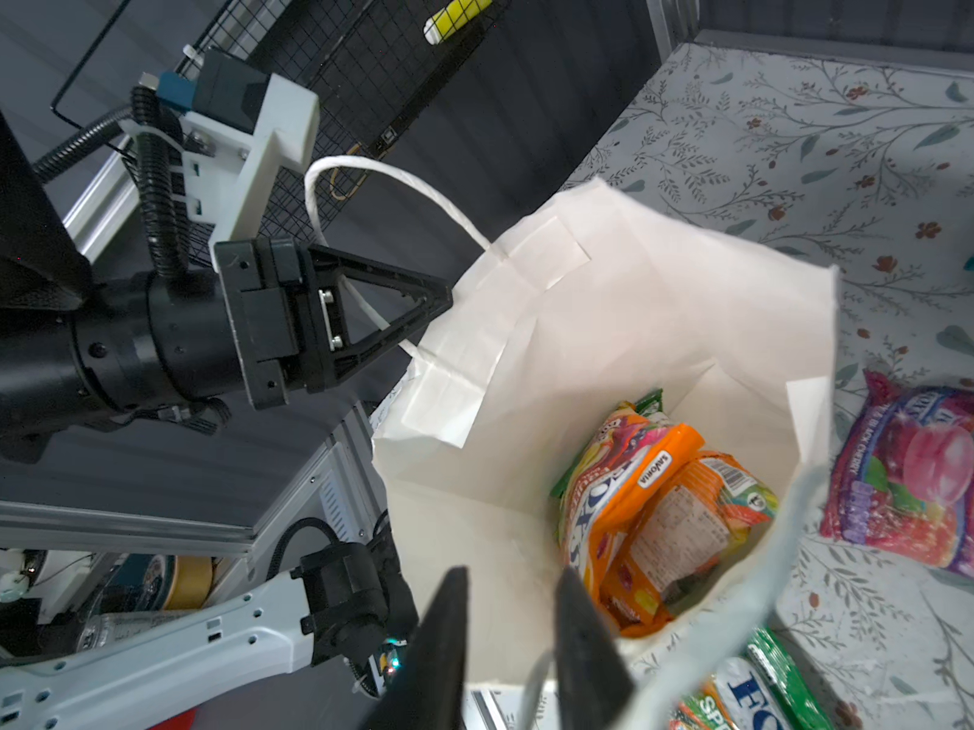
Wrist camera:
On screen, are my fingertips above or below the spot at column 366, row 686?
In the photo, the fingertips are above the spot at column 366, row 686.
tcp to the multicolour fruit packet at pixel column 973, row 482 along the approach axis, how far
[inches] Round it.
5 in along the approach axis.
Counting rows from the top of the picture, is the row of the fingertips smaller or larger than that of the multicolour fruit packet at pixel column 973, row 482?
The row number is larger for the fingertips.
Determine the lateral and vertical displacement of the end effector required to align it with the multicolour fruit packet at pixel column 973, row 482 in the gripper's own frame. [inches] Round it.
The gripper should go 12 in to the right and 4 in down.
